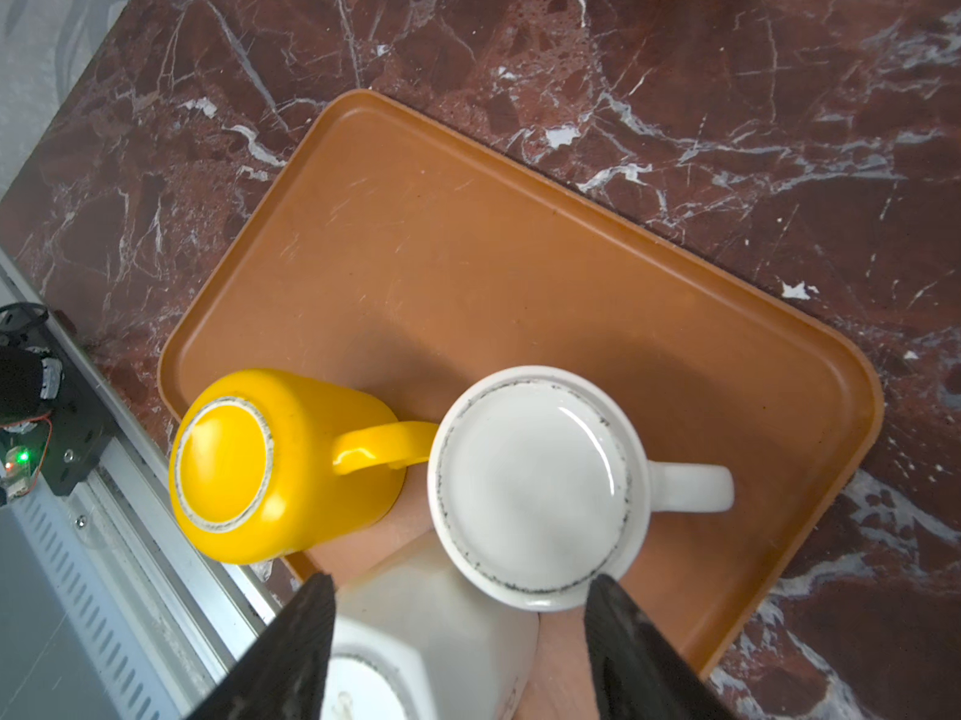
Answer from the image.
A cursor meant for the handle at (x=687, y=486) was placed on the yellow mug at (x=292, y=453) by mistake. Which direction, as seen in this photo, corrects it: left or right?
Right

Would a sideways shift to the camera's left take the gripper away from or toward the handle?
Away from

If the yellow mug at (x=292, y=453) were knocked straight sideways toward the farther of the photo's left and right edges, which edge would it head for, right or left?
Right

